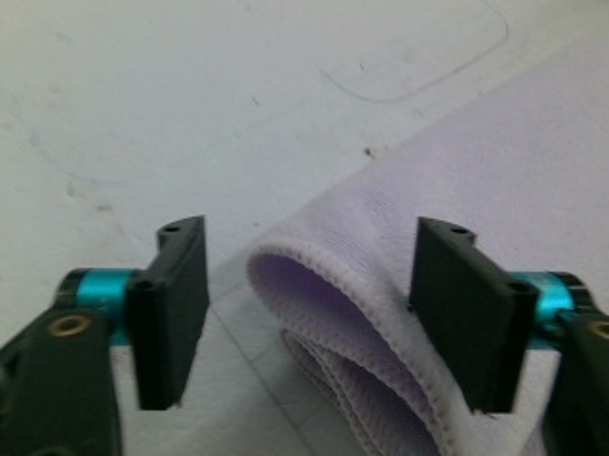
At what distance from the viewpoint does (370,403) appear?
0.331ft

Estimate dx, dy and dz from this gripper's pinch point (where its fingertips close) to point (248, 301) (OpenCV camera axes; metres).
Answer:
(-0.020, 0.018, 0.028)

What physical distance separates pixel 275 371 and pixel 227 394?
17mm

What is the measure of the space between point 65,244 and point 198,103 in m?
0.084

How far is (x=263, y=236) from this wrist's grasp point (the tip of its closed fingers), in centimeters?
4.5

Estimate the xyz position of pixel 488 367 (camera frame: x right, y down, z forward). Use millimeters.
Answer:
(31, 24, 73)

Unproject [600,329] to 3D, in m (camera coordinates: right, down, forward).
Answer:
(0.048, 0.017, 0.071)

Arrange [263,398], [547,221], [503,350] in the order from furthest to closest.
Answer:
1. [547,221]
2. [263,398]
3. [503,350]

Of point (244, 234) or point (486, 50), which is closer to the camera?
point (244, 234)

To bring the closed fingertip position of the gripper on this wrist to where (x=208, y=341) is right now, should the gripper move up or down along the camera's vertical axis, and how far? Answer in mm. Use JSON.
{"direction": "down", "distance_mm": 29}

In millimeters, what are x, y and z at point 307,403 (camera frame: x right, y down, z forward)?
(1, 55, 130)

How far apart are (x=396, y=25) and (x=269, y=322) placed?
0.193 m

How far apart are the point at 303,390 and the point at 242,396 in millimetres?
19

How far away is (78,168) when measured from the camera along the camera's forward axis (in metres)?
0.153

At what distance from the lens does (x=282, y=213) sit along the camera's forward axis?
0.534 feet

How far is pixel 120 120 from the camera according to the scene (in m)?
0.168

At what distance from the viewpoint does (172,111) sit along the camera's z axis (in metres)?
0.177

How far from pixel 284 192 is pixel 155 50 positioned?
9.9cm

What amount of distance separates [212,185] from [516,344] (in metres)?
0.121

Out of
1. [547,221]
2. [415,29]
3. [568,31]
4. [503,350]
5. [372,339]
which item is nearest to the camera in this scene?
[503,350]

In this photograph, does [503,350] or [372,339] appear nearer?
[503,350]

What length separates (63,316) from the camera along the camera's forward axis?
6.6 centimetres

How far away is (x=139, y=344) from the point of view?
0.227 feet

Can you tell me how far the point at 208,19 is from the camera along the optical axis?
0.212 meters

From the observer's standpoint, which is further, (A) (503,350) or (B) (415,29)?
(B) (415,29)

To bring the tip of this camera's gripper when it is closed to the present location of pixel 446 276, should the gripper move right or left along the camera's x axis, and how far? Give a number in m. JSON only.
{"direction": "right", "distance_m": 0.029}

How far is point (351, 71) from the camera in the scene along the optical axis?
21.5 centimetres
